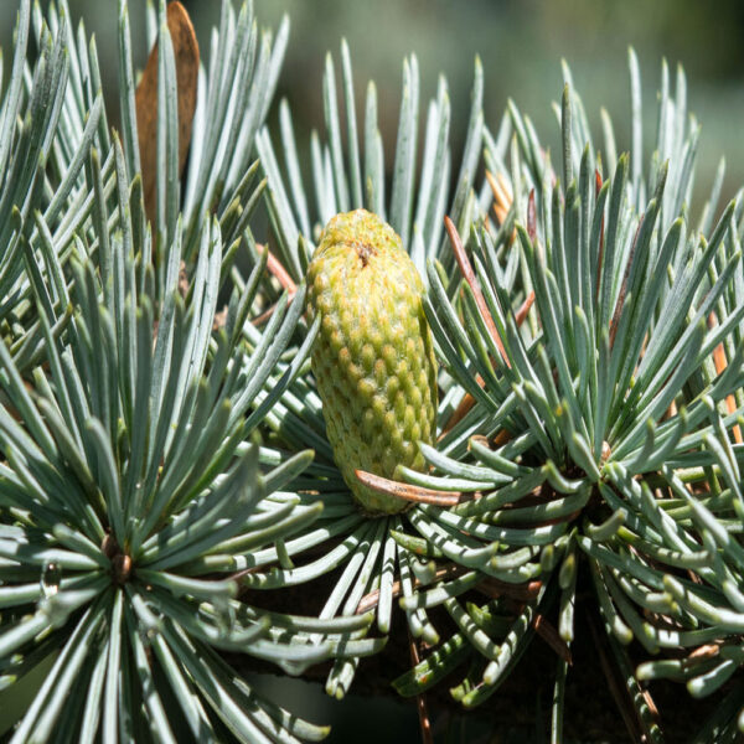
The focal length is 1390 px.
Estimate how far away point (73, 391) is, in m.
0.125
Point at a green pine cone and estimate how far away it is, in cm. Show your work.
Location: (372, 354)
Edges: (357, 210), (387, 512)
Span in the image = √((387 - 357)² + (512 - 210)²) = 303 px
Physical span ≈ 2.9 cm
Distance = focal length · physical span / span in the image = 1390 · 2.9 / 303 = 13.3 cm
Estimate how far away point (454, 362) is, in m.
0.136
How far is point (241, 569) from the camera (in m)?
0.126
